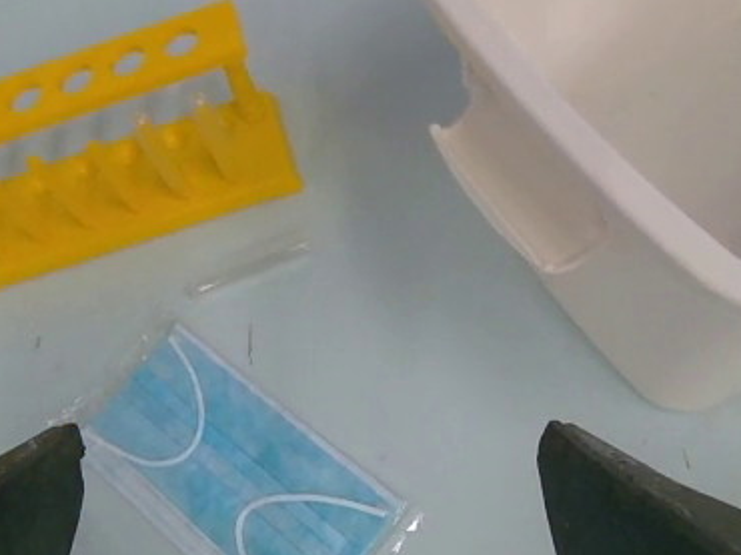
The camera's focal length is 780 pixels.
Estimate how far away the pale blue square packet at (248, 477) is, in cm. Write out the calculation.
Actual size ≈ 9.3 cm
Edge pixels: (183, 549), (299, 423)
Size in pixels = √((299 - 183)² + (549 - 423)²) = 171 px
Distance = focal length × actual size / size in pixels = 780 × 9.3 / 171 = 42.4 cm
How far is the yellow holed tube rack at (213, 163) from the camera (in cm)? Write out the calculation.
Actual size ≈ 11.4 cm
Edge pixels: (50, 62), (112, 249)
Size in pixels = √((112 - 50)² + (249 - 62)²) = 197 px
Distance = focal length × actual size / size in pixels = 780 × 11.4 / 197 = 45.1 cm
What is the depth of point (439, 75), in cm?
50.2
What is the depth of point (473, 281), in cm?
44.4
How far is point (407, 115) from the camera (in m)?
0.496
